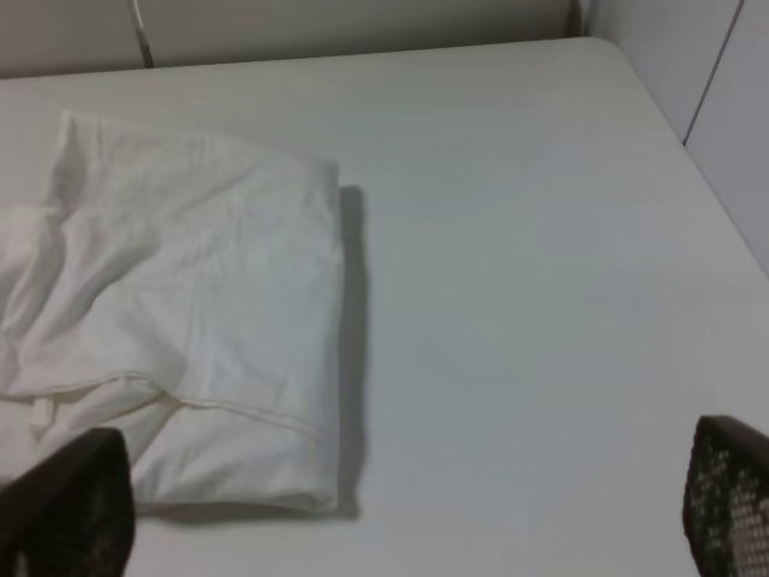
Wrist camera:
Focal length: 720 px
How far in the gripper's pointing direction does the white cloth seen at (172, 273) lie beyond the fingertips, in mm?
around 316mm
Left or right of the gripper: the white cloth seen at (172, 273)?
left
